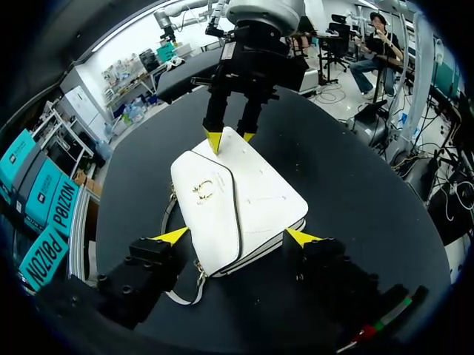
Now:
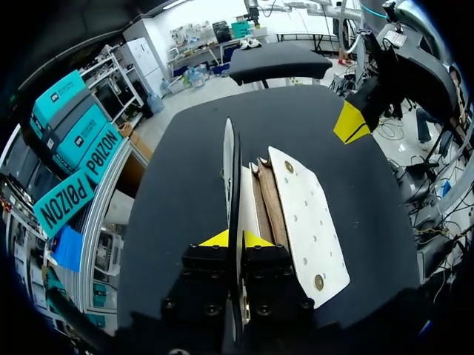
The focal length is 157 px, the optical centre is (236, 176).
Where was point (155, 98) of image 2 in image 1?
[103, 144]
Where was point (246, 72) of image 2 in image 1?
[171, 89]
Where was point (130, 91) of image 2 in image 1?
[78, 144]
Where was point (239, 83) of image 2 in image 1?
[169, 103]
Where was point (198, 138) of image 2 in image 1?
[135, 158]
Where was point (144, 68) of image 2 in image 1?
[85, 117]
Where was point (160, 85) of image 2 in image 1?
[104, 130]
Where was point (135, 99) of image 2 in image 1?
[85, 151]
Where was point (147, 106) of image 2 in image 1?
[98, 155]
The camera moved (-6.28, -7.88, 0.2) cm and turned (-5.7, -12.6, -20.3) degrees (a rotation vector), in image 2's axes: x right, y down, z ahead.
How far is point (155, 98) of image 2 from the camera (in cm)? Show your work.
Same point in image 1: (103, 144)
Lens distortion: too large to triangulate
Depth ≈ 279.7 cm
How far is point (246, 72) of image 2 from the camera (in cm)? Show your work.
Same point in image 1: (171, 89)
Lens distortion: too large to triangulate
Depth ≈ 83.6 cm
